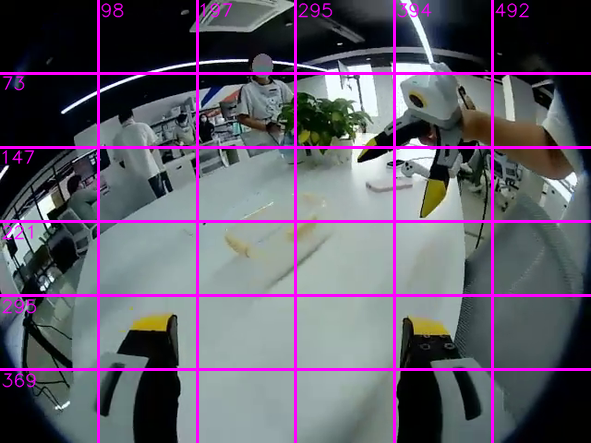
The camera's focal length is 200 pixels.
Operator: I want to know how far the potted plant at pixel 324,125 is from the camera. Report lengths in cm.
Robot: 66.8 centimeters
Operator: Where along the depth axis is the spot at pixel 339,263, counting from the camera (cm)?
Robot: 31.1 centimeters
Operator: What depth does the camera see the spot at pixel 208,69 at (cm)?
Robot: 372.3 centimeters
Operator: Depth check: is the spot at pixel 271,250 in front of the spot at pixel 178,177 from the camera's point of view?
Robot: yes
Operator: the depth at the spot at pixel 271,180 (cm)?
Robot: 73.3 centimeters
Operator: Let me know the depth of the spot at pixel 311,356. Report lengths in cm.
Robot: 18.8 centimeters
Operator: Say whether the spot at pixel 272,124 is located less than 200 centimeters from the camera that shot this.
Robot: yes
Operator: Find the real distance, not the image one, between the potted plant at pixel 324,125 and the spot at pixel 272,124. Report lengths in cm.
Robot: 80.4 centimeters
